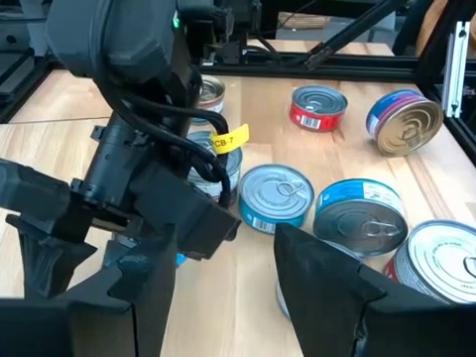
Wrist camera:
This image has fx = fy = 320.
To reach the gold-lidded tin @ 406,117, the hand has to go right.
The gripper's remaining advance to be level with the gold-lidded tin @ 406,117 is 0.330 m.
